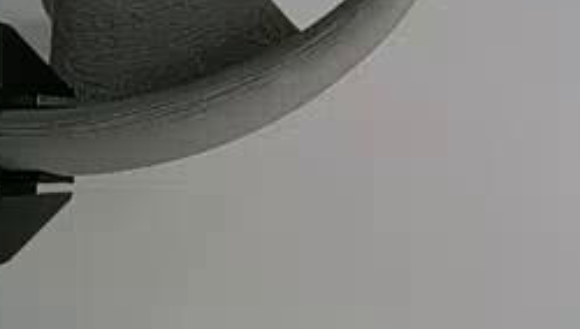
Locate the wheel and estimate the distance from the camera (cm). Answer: (244, 110), 13 centimetres
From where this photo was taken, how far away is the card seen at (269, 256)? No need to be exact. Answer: There isn't a card in this view.
